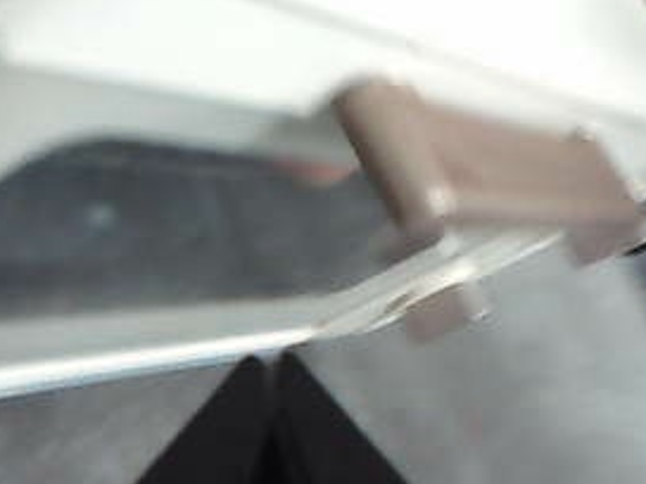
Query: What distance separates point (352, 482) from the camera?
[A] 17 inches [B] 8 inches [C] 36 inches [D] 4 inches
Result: D
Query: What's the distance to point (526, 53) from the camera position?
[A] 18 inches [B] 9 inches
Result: B
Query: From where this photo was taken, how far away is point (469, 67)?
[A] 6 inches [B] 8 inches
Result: B
